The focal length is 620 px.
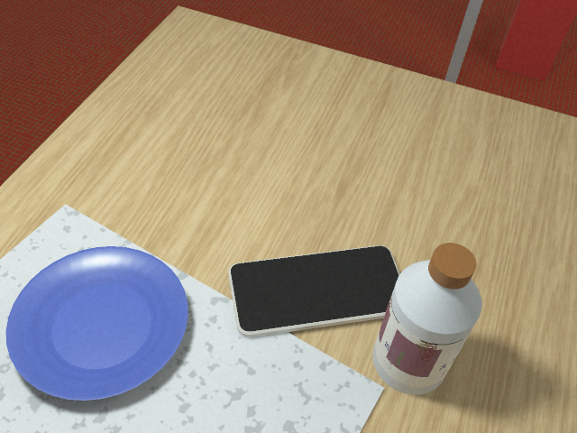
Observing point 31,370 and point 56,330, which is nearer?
point 31,370

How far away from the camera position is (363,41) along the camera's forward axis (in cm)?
223.2

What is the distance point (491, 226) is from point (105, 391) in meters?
0.40

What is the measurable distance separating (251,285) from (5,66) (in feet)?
5.89

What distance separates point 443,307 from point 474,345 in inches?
5.45

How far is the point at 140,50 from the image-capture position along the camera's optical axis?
791 millimetres

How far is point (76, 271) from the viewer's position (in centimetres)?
54.9

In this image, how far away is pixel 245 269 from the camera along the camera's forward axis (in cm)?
56.7

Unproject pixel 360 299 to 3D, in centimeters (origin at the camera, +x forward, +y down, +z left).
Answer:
(55.4, 7.4, -6.4)

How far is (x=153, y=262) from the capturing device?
555 mm

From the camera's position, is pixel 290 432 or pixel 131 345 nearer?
pixel 290 432

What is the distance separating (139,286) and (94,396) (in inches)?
4.34

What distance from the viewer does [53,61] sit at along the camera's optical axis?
2.04 m

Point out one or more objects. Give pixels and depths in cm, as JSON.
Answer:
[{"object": "phone", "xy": [312, 290], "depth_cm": 55.7}, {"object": "bottle", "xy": [427, 320], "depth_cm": 43.2}, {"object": "plate", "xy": [96, 323], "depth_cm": 52.6}]

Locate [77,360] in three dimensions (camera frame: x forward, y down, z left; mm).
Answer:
(503, 118, 172)

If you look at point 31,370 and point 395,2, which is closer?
point 31,370

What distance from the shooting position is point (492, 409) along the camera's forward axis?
1.658 ft

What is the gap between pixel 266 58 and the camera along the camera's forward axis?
797 millimetres
